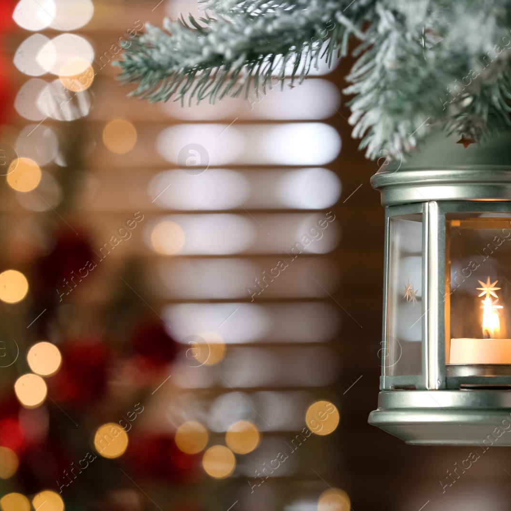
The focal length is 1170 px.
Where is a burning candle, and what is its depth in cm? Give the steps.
Pixel: (489, 333)
Edges: (487, 363), (491, 279)
Apparent span = sqrt((491 - 487)**2 + (363 - 279)**2) = 84 px
Real span ~ 4.1 cm
Depth = focal length * real span / apparent span = 1170 * 4.1 / 84 = 57.1 cm
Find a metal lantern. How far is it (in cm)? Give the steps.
Pixel: (491, 293)
Edges: (489, 443), (500, 123)
Apparent span = sqrt((500 - 489)**2 + (443 - 123)**2) = 320 px
Real span ~ 15.4 cm
Depth = focal length * real span / apparent span = 1170 * 15.4 / 320 = 56.3 cm
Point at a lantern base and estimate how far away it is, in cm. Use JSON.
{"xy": [488, 417], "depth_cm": 53.1}
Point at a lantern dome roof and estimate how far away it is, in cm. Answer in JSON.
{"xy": [492, 169], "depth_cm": 54.4}
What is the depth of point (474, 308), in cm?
58.7
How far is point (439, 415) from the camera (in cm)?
54.2
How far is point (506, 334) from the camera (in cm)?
57.8
